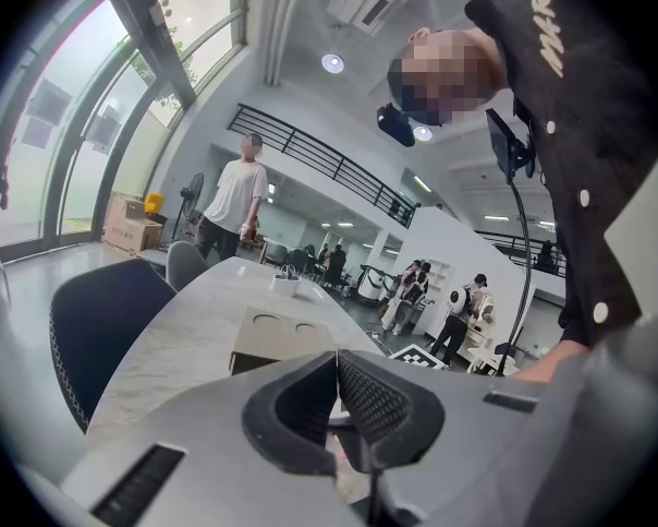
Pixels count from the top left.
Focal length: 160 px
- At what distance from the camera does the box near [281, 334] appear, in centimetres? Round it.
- That's 36 centimetres.
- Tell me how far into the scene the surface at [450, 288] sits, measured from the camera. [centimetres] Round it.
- It's 333 centimetres away.
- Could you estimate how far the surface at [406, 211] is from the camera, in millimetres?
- 5355 millimetres from the camera.
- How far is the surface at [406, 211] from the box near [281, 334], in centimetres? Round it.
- roughly 611 centimetres
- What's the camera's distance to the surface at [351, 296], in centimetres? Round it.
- About 460 centimetres.
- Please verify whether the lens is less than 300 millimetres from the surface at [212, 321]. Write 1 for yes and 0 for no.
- 0
